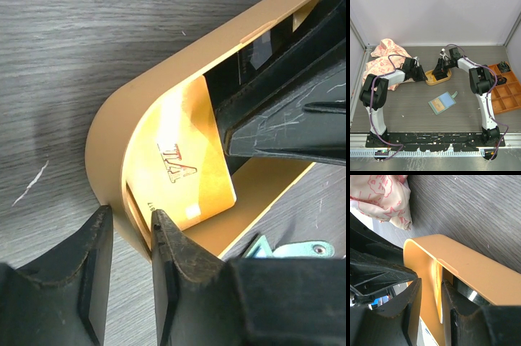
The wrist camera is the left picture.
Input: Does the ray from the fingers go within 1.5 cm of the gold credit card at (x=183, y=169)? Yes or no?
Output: no
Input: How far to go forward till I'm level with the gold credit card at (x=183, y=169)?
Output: 1.0 in
